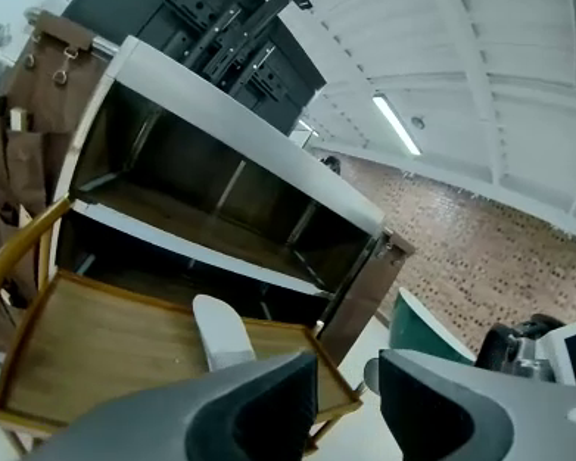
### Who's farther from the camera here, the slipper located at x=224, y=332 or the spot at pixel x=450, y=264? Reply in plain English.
Comparing the spot at pixel x=450, y=264 and the slipper located at x=224, y=332, the more distant object is the spot at pixel x=450, y=264.

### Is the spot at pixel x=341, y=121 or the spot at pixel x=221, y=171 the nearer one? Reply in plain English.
Looking at the spot at pixel x=341, y=121 and the spot at pixel x=221, y=171, what sits nearer the lens is the spot at pixel x=221, y=171.

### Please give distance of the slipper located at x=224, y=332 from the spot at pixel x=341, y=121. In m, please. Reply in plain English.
Between the slipper located at x=224, y=332 and the spot at pixel x=341, y=121, the distance is 5.52 m.

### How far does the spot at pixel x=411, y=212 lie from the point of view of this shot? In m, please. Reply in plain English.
Relative to the camera, the spot at pixel x=411, y=212 sits at a depth of 3.61 m.

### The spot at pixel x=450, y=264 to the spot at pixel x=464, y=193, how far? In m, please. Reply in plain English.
The spot at pixel x=464, y=193 lies at a distance from the spot at pixel x=450, y=264 of about 1.34 m.

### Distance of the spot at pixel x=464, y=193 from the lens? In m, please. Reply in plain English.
In camera coordinates, the spot at pixel x=464, y=193 has a depth of 2.98 m.

